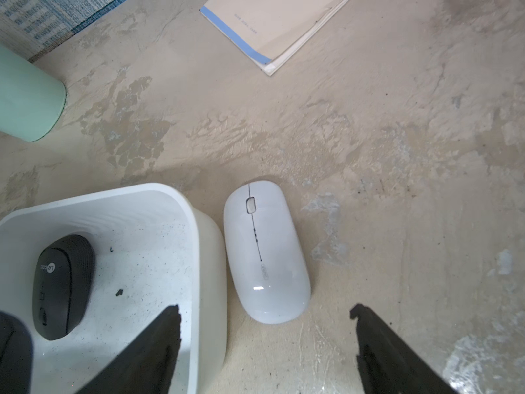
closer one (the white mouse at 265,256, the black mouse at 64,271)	The white mouse.
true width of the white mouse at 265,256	5.7 centimetres.
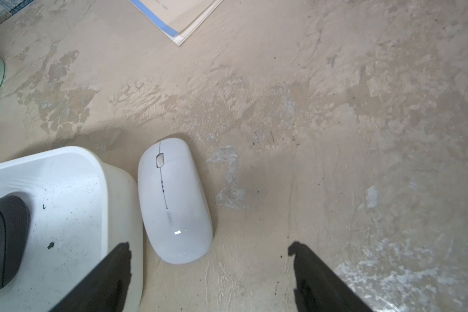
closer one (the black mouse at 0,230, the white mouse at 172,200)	The white mouse.
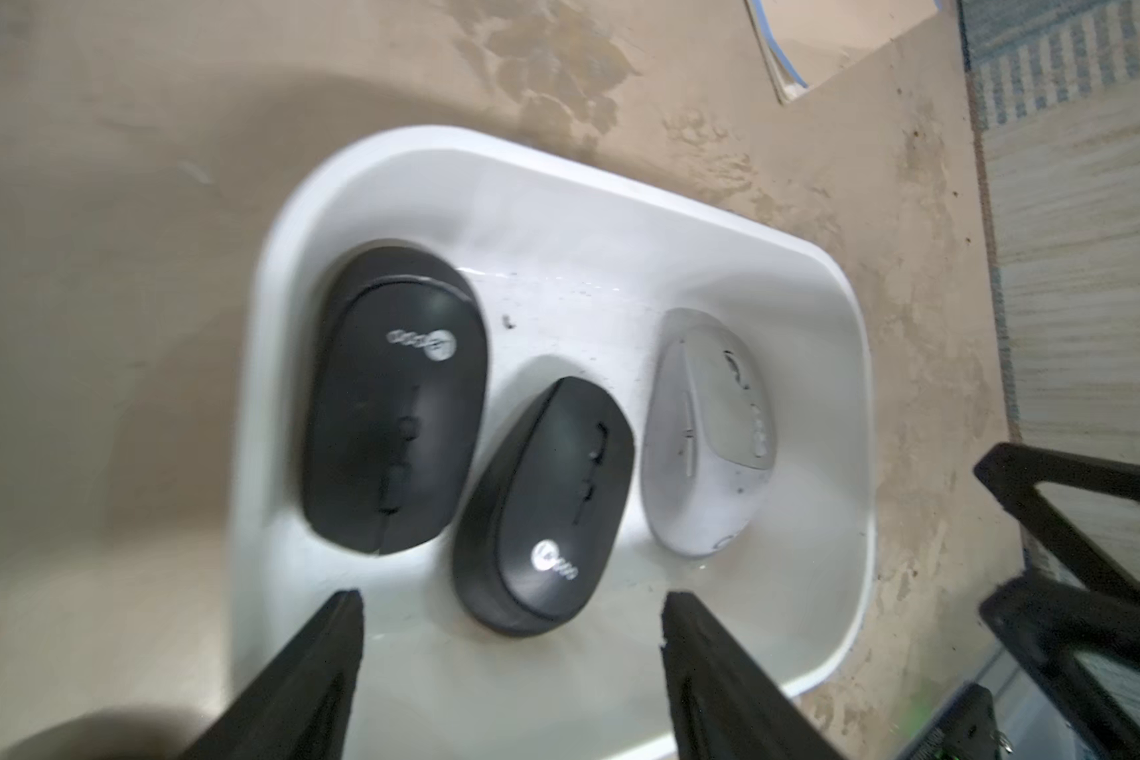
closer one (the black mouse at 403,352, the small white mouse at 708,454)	The black mouse.
